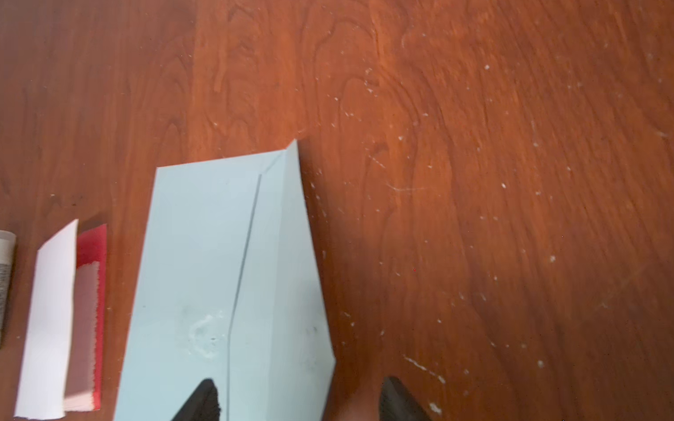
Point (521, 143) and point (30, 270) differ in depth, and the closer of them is point (521, 143).
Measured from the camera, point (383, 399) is 9.5 cm away.
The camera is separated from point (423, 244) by 15.8 cm.
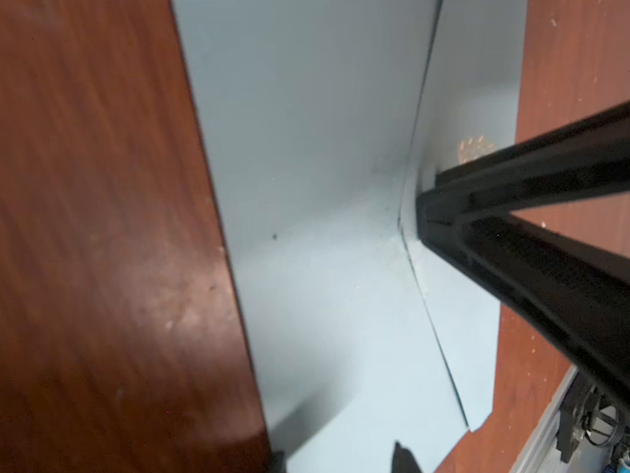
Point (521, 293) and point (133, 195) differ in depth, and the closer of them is point (133, 195).
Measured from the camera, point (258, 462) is 9.3 cm away.
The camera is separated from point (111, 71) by 5.8 cm.
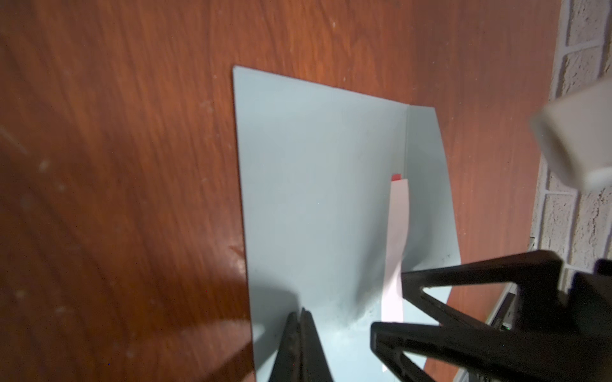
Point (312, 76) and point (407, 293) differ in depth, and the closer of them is point (312, 76).
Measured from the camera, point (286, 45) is 8.0 cm away.
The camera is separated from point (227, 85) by 7.0 cm.
